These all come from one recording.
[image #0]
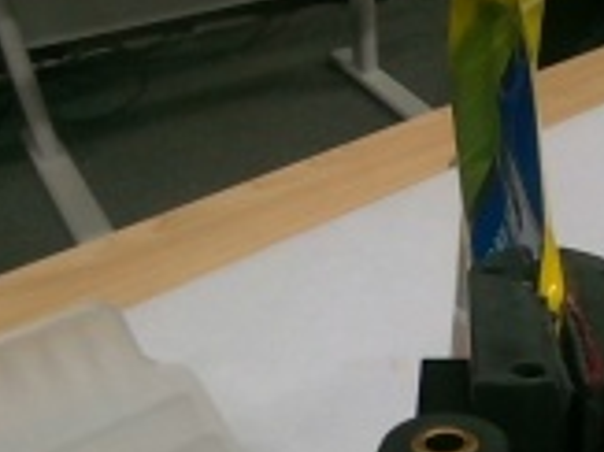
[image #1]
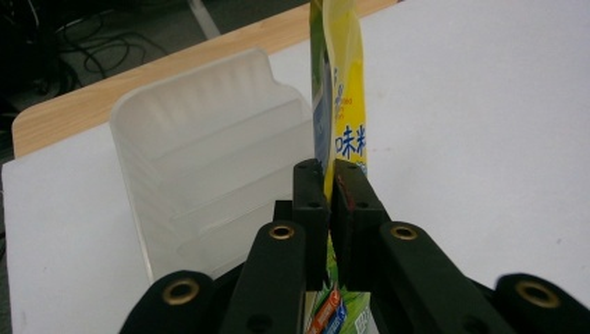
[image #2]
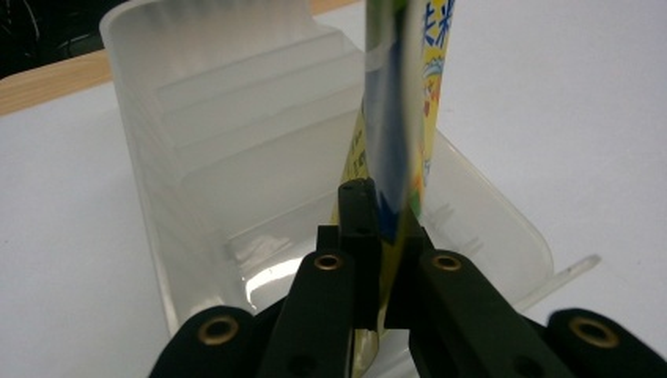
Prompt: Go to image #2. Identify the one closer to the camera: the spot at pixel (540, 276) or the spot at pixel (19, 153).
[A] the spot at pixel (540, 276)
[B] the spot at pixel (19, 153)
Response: A

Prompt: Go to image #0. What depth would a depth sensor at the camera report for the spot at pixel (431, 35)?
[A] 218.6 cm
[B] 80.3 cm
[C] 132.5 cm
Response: A

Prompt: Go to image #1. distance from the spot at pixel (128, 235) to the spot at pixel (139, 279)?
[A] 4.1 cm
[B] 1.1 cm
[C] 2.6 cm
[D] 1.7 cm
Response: A

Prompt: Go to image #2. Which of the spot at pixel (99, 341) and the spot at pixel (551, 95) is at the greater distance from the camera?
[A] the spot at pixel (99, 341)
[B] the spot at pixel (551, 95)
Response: B

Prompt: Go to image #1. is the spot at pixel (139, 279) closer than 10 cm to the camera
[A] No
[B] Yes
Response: A

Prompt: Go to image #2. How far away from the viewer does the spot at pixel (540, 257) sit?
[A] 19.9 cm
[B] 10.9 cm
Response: A

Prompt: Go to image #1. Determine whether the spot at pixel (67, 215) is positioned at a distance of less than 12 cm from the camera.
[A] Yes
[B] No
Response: B

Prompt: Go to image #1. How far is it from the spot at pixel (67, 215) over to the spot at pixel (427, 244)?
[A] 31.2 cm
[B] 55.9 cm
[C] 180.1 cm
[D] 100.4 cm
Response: A

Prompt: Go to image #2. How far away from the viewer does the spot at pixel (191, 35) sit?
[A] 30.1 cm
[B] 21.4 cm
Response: B

